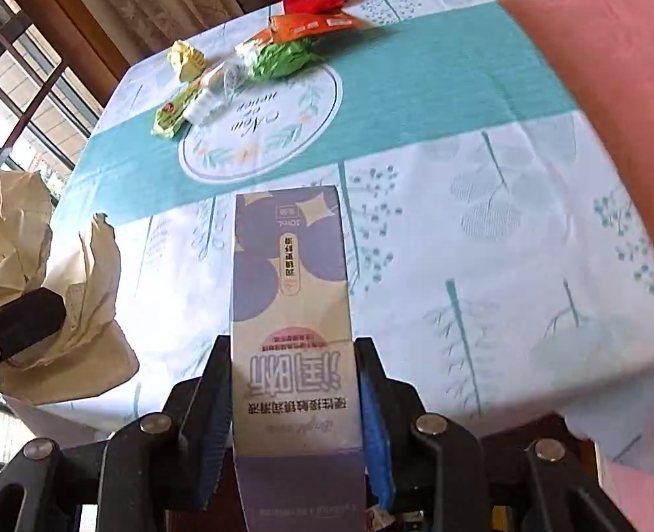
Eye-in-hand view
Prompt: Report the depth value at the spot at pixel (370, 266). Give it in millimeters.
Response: 285 millimeters

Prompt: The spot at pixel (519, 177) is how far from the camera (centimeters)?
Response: 27.8 centimeters

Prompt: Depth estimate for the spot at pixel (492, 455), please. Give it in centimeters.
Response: 7.2 centimeters

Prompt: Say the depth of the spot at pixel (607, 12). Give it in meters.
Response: 0.523 meters

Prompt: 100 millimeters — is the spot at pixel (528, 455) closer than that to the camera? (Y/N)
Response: Y

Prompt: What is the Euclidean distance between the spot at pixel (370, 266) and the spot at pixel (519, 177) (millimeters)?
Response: 134 millimeters

